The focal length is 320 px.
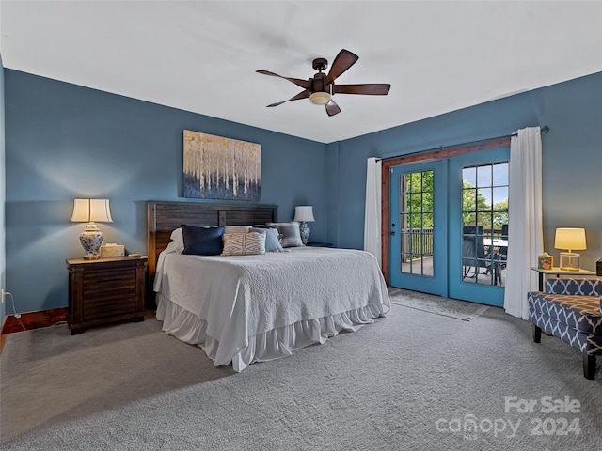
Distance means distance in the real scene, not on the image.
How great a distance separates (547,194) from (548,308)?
5.16 feet

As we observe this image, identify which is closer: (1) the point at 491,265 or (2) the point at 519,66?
(2) the point at 519,66

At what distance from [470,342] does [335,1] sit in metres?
3.01

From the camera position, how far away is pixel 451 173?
15.0 feet

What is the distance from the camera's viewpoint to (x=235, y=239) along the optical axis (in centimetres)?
360

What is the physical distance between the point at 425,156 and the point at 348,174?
1482 mm

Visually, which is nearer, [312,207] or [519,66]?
[519,66]

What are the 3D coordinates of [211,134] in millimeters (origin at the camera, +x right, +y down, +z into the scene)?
(-1287, -1300, 4531)

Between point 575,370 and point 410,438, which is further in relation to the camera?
point 575,370

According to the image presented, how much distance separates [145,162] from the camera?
3.98 metres

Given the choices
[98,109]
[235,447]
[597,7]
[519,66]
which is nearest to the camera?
[235,447]

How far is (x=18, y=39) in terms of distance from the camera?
266cm

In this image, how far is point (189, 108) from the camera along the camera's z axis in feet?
13.9

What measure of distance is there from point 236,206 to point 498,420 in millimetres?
3842

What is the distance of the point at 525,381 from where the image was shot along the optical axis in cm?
219

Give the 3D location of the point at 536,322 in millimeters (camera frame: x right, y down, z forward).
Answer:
(2095, 866, 2812)

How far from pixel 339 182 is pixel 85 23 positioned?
4.32 m

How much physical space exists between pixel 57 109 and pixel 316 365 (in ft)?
12.2

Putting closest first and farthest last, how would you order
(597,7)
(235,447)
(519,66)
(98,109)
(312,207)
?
(235,447)
(597,7)
(519,66)
(98,109)
(312,207)

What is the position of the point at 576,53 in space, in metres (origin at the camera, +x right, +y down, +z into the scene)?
(2.48, -1.55, 2.85)

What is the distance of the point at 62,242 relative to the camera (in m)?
3.43

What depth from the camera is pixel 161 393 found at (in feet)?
6.65

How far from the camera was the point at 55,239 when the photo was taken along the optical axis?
11.1 ft
